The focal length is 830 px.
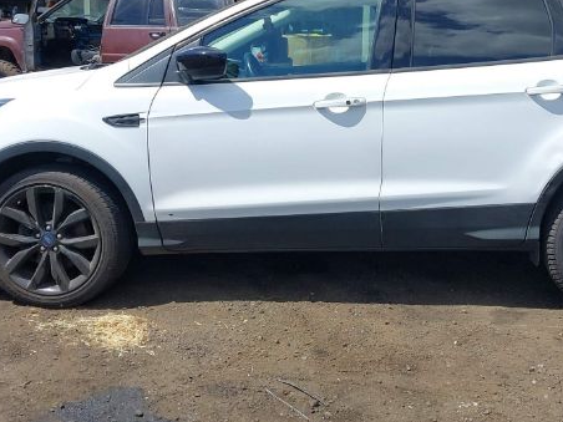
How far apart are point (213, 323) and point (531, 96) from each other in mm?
2023

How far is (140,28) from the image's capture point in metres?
10.2

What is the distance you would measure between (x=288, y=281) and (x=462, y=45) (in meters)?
1.73

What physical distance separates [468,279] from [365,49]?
161cm

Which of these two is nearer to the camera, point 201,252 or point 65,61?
point 201,252

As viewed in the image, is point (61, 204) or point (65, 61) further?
point (65, 61)

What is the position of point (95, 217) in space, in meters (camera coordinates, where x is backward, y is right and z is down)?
(-4.50, -0.96, 0.03)

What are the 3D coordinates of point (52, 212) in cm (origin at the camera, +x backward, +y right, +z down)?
(-460, -120, 0)

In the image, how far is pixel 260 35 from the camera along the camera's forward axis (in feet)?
14.6

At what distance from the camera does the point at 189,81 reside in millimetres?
4394

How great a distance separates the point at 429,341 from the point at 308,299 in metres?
0.83

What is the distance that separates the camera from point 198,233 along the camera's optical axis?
4.48 metres

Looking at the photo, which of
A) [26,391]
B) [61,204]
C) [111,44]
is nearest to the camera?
[26,391]

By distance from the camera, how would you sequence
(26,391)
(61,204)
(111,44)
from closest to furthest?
(26,391) < (61,204) < (111,44)

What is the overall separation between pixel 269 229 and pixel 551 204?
1.50 m

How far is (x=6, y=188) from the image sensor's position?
4596 millimetres

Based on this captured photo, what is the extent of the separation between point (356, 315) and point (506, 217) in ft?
3.14

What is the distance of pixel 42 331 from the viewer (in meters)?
4.41

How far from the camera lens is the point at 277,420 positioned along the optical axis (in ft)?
11.4

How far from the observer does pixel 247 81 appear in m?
4.35

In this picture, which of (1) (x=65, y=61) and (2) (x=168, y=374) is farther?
(1) (x=65, y=61)

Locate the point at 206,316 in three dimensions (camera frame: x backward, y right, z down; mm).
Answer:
(-4533, -390, 553)

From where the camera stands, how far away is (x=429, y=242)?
4378mm
